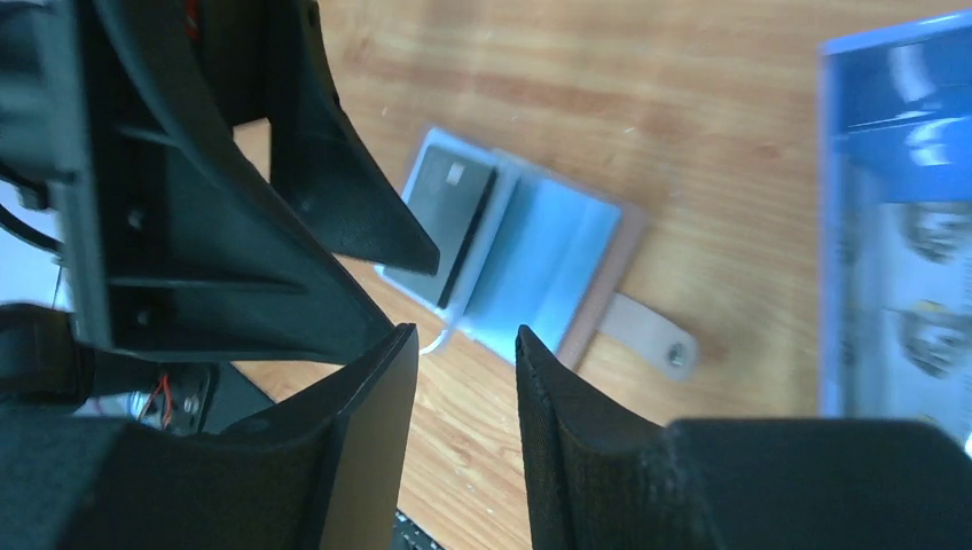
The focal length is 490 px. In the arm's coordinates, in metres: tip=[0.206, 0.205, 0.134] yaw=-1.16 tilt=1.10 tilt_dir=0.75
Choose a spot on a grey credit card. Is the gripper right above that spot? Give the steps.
Grey credit card: pixel (454, 180)
Spot straight below the gripper: (599, 337)
Gap right in the image ≈ -0.079 m
Gap up in the image ≈ 0.091 m
Image right, in the arm's axes = (cos(yaw), sin(yaw)) = (cos(-1.16), sin(-1.16)) = (0.399, -0.917)
Image up, in the arm's axes = (-sin(yaw), cos(yaw)) = (0.917, 0.399)
Move = gap right * image right + gap up * image up = -0.079 * (0.399, -0.917) + 0.091 * (0.917, 0.399) = (0.052, 0.109) m
Target = tip + move = (0.206, 0.205) + (0.052, 0.109) = (0.258, 0.314) m
Distance to move = sqrt(0.052^2 + 0.109^2) = 0.121 m
Lined up (within 0.02 m)? 0.121 >= 0.02, so no
